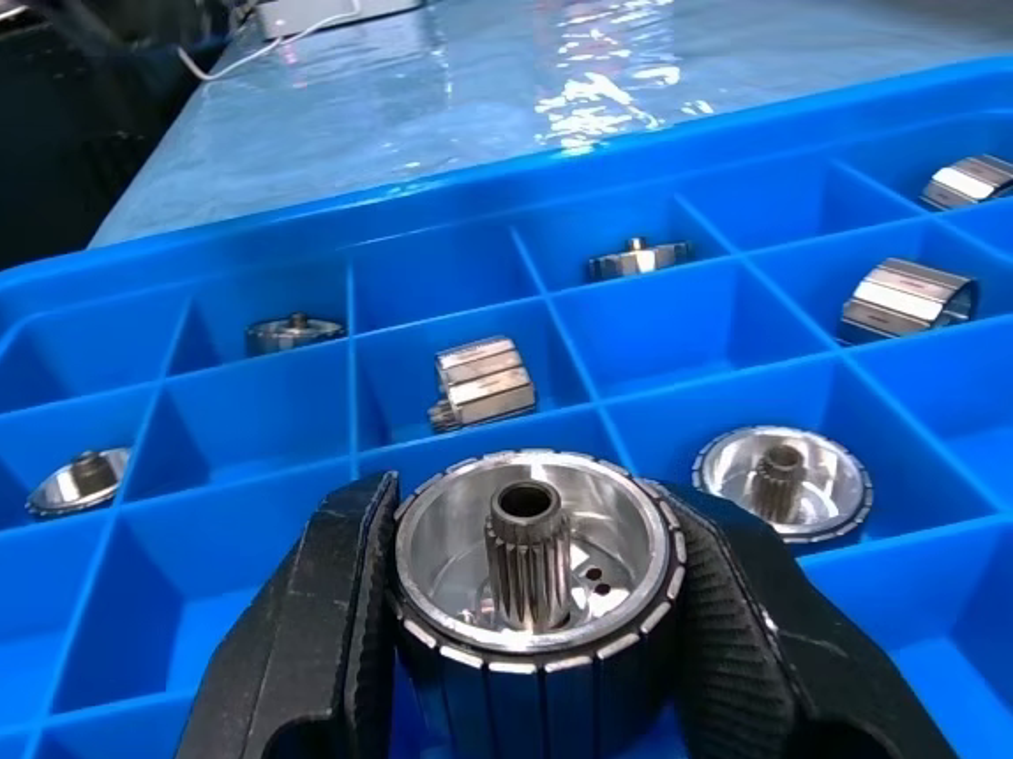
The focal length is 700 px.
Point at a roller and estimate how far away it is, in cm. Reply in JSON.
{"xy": [526, 608], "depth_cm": 7.6}
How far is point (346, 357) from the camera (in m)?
0.185
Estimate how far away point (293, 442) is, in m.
0.193
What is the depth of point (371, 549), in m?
0.075
